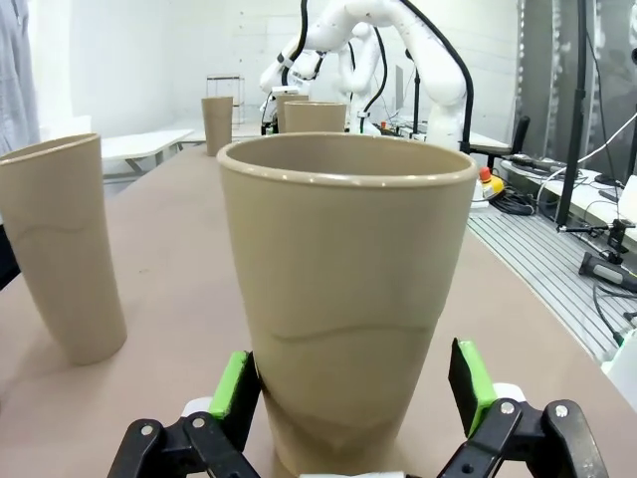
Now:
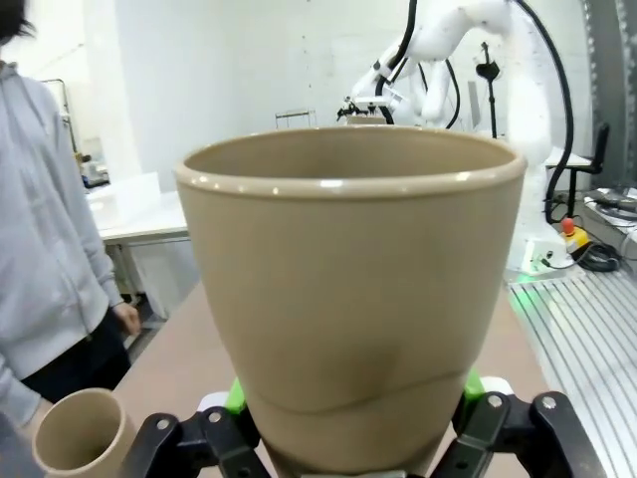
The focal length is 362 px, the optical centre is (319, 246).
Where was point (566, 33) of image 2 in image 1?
[499, 36]
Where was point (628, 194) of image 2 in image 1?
[543, 160]
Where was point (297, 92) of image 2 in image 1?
[227, 65]
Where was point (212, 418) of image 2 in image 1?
on the gripper
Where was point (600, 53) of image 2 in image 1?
[529, 58]
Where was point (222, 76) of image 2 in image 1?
[157, 40]
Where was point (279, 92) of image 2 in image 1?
[209, 63]
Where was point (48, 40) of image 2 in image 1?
out of view
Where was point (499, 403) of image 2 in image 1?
on the gripper
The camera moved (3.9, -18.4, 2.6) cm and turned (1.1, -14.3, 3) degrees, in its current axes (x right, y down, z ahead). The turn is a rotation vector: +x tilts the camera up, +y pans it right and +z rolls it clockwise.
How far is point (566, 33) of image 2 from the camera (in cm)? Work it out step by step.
In image 1: (499, 36)
Lens distortion: too large to triangulate
Depth ~ 260.8 cm
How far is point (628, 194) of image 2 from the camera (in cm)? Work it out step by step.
In image 1: (543, 160)
Lens distortion: too large to triangulate
Depth ~ 90.7 cm
